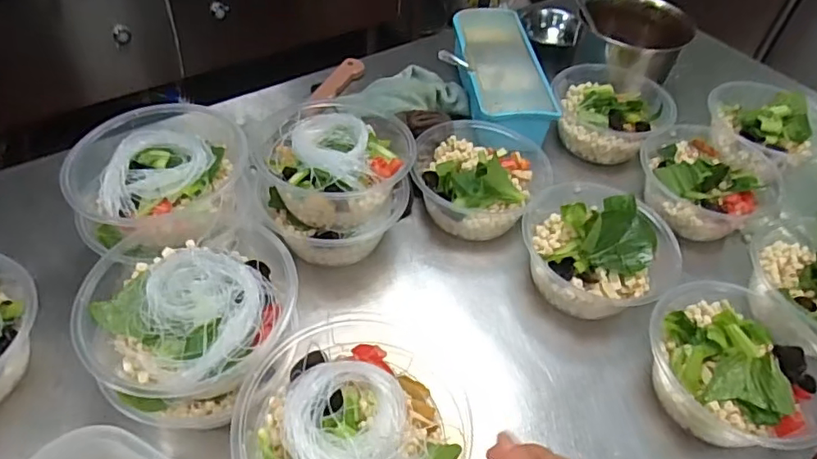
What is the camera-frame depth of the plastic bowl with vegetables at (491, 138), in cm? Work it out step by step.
Edge pixels: (412, 178), (553, 178)
True size parallel to the image plane ≈ 17.6 cm
Apparent size = 553 − 412 = 141 px
Focal length ≈ 580 px
Distance from the camera = focal length × true size / apparent size = 580 × 17.6 / 141 = 72.4 cm
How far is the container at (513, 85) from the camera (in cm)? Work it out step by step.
Edge pixels: (487, 7), (540, 146)
True size parallel to the image plane ≈ 22.1 cm
Apparent size = √((540 − 487)² + (146 − 7)²) = 149 px
Distance from the camera = focal length × true size / apparent size = 580 × 22.1 / 149 = 86.0 cm
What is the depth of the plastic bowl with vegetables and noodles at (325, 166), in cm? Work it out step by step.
Edge pixels: (254, 158), (415, 158)
True size parallel to the image plane ≈ 17.5 cm
Apparent size = 415 − 254 = 161 px
Distance from the camera = focal length × true size / apparent size = 580 × 17.5 / 161 = 63.0 cm
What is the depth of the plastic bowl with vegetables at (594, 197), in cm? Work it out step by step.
Edge pixels: (527, 250), (681, 251)
True size parallel to the image plane ≈ 17.2 cm
Apparent size = √((681 − 527)² + (251 − 250)²) = 154 px
Distance from the camera = focal length × true size / apparent size = 580 × 17.2 / 154 = 64.8 cm
